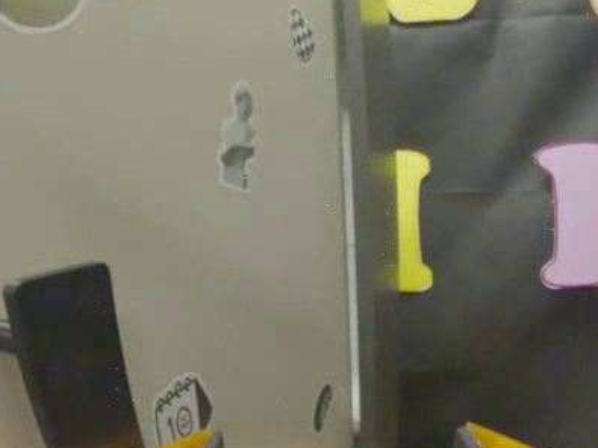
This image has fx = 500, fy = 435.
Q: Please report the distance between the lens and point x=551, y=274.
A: Its depth is about 83.9cm.
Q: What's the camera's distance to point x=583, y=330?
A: About 82.3cm from the camera.
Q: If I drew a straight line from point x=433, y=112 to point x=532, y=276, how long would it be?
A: Roughly 40.1cm.
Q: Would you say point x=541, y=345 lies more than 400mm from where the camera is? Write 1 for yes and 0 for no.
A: 1
